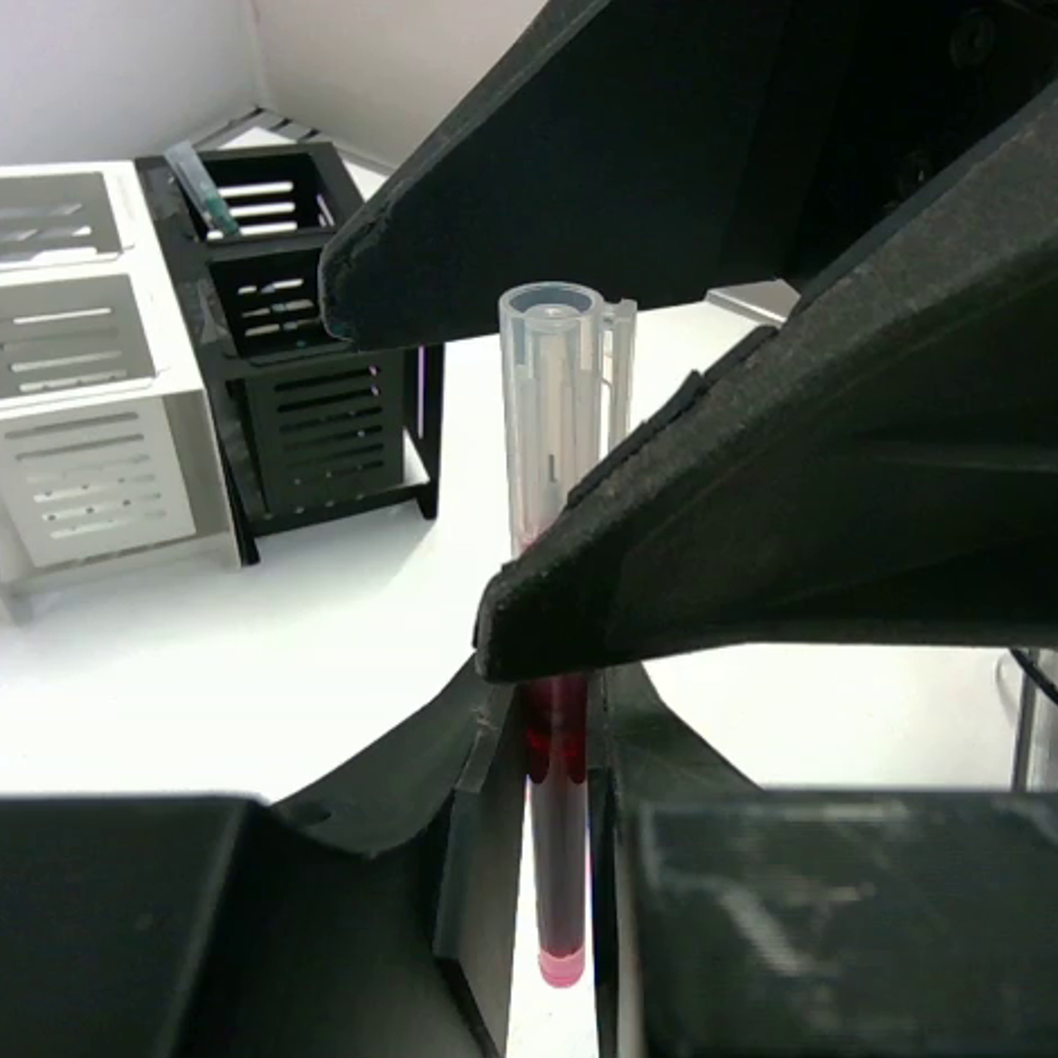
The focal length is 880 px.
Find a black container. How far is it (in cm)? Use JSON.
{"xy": [327, 428], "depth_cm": 43.3}
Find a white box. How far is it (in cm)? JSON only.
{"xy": [57, 410], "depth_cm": 34.8}
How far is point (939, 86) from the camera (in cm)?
11.4
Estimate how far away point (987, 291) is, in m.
0.06
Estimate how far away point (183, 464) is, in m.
0.41
